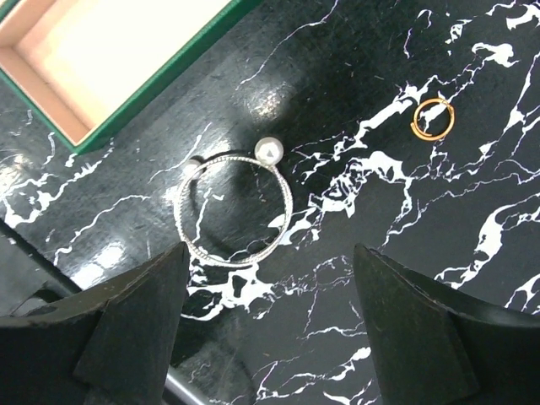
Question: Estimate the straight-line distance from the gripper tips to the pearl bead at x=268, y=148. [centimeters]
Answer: ~5.9 cm

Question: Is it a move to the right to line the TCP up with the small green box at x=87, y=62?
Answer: nope

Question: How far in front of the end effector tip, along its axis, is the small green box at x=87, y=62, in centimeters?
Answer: ~8.9 cm

